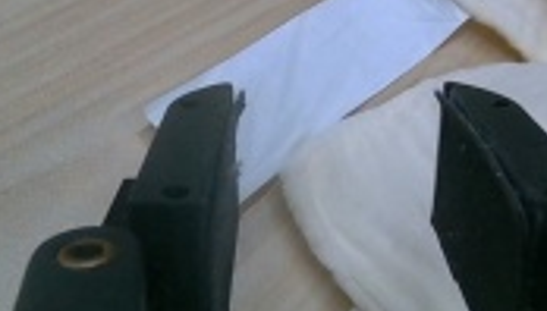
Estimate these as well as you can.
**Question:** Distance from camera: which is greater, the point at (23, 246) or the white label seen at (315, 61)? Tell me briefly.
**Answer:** The white label seen at (315, 61) is deeper.

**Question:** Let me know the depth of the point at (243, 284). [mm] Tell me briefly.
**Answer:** It's about 138 mm away.

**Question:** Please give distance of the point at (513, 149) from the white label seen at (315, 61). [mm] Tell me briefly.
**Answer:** The distance is about 92 mm.

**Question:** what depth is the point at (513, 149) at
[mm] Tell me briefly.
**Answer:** About 82 mm from the camera.

